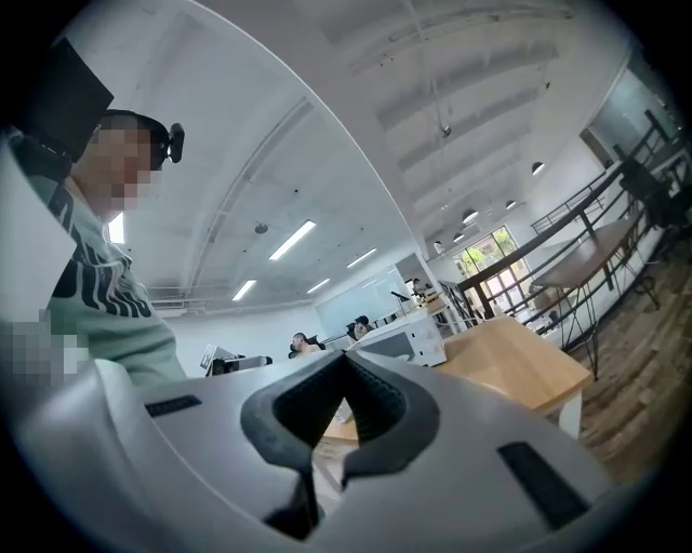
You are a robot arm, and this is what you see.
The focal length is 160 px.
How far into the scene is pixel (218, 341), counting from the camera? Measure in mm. 3811 mm.
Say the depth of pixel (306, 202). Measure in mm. 3252 mm.
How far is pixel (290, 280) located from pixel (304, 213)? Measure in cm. 359.8 cm.
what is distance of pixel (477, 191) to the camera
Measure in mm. 5042 mm.
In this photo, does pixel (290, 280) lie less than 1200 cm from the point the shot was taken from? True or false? True.
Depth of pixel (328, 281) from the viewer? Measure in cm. 686.6 cm.
